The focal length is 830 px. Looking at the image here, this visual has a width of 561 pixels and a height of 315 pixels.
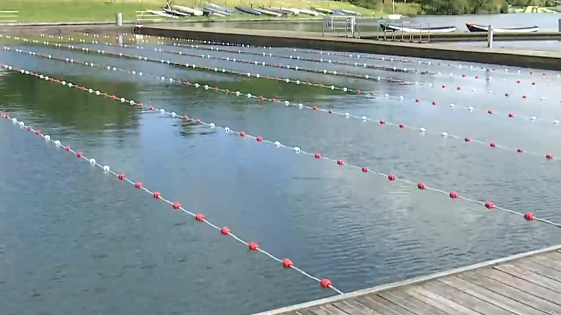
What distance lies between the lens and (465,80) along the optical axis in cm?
1371

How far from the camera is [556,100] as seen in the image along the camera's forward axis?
11.1 meters

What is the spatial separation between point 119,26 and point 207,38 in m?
7.47

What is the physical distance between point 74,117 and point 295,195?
4.49 meters

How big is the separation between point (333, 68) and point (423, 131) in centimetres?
760

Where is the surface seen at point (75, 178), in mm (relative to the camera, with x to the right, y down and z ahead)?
(-1609, 167, 6617)

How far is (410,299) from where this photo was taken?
133 inches

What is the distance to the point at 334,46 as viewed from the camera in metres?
21.1

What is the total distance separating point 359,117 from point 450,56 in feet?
28.8

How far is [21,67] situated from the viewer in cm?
1576

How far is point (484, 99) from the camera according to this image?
11.3 m

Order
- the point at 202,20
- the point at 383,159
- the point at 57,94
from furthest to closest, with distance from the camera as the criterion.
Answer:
1. the point at 202,20
2. the point at 57,94
3. the point at 383,159

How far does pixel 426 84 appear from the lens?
1312 centimetres

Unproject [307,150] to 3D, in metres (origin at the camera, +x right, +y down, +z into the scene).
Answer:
(0.25, -0.07, 7.68)

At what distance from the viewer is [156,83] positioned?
1330cm

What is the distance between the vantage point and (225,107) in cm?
1047

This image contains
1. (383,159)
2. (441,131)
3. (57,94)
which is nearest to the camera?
(383,159)

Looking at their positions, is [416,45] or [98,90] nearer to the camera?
[98,90]

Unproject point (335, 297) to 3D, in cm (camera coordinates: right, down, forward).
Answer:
(23, 57, 341)

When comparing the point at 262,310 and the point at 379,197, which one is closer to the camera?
the point at 262,310

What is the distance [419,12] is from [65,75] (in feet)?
195

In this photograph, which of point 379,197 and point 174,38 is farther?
point 174,38

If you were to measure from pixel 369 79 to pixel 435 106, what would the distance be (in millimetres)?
3542
